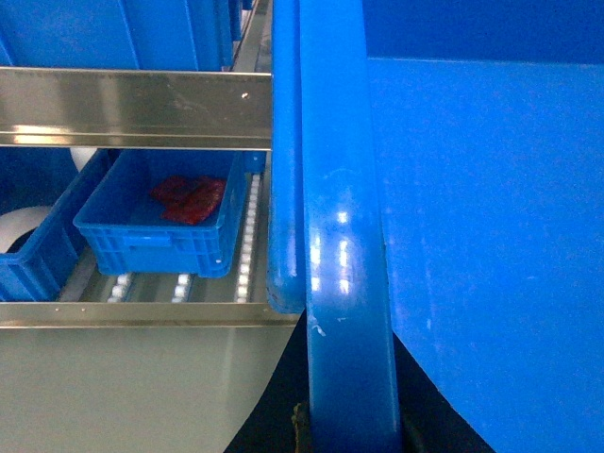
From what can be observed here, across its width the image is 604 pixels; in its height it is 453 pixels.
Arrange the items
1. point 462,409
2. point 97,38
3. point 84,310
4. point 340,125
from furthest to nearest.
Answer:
1. point 84,310
2. point 97,38
3. point 462,409
4. point 340,125

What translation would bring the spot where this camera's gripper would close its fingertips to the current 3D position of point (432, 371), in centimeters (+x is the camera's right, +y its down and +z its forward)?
(5.7, 5.1, 10.5)

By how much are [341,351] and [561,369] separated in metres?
0.220

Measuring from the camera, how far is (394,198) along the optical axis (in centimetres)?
25.4

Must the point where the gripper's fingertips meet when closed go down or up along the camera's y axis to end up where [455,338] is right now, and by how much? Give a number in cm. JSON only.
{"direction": "down", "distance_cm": 3.8}

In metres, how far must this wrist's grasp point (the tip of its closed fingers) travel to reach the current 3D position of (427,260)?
0.153

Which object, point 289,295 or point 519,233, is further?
point 519,233

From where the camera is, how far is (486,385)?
0.212 metres

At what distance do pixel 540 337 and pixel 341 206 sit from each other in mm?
215

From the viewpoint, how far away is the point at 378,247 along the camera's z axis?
7.5cm

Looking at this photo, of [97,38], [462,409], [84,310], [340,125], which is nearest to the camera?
[340,125]

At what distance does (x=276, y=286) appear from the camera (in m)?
0.084

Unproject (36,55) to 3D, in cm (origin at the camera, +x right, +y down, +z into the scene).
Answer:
(-29.6, -19.4, 41.0)

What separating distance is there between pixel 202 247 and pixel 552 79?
72.8cm

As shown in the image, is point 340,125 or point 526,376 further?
point 526,376

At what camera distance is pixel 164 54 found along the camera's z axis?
16.18 inches

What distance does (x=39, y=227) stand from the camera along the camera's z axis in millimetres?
807

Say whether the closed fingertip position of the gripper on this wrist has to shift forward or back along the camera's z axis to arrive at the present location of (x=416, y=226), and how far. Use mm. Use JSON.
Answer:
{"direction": "forward", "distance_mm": 146}

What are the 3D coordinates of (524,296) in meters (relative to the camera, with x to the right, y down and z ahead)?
(0.133, 0.039, 0.238)

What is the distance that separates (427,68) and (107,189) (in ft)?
2.668

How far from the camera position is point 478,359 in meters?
0.218

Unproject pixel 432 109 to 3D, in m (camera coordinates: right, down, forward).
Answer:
(0.087, -0.090, 0.272)

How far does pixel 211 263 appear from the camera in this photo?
2.952 feet

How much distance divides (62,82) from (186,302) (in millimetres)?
569

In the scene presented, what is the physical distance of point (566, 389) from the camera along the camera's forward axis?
0.220 metres

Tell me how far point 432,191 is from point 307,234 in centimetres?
19.8

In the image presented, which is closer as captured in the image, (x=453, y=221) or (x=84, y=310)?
(x=453, y=221)
